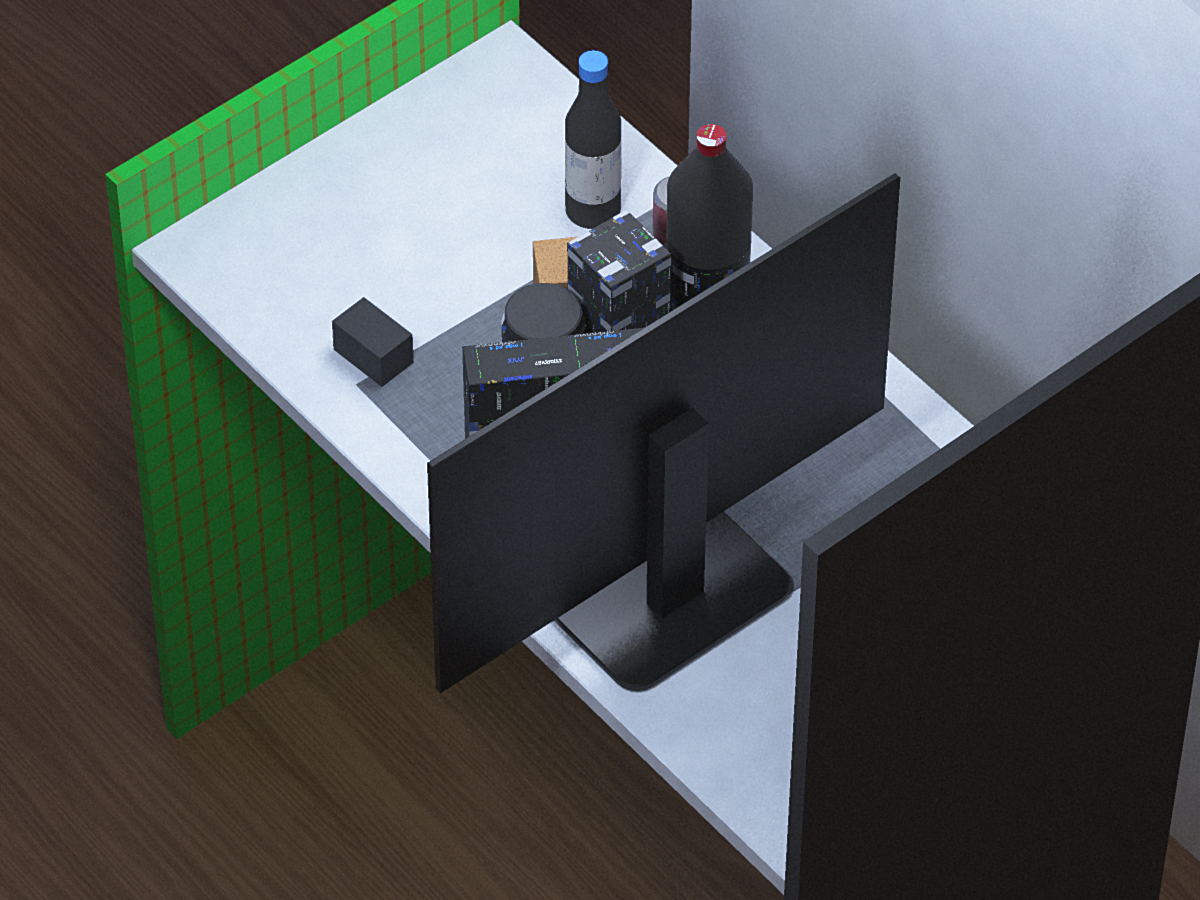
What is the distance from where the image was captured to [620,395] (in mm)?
4845

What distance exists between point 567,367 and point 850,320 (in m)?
0.290

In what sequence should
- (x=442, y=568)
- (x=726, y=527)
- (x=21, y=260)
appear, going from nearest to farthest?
(x=442, y=568)
(x=726, y=527)
(x=21, y=260)

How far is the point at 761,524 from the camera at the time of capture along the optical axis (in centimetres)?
521.2

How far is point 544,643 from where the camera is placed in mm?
5118

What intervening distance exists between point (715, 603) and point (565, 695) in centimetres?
106.5

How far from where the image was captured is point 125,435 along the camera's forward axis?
21.102 ft

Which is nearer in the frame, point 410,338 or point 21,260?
point 410,338

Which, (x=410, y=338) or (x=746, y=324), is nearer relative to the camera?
(x=746, y=324)

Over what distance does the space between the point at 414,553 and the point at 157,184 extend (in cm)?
96.2

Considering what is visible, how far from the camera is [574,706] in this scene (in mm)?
6169

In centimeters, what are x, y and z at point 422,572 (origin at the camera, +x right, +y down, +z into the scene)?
(-21.9, 15.1, 628.2)

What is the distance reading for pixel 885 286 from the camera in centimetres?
504.8

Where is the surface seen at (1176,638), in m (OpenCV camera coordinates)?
(0.581, 0.190, 5.134)

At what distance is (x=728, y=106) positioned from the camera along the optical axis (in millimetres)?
5984

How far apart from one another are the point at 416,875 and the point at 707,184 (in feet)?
3.954

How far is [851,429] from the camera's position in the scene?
5.290 meters

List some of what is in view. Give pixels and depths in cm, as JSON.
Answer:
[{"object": "monitor", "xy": [663, 462], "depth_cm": 493.0}]
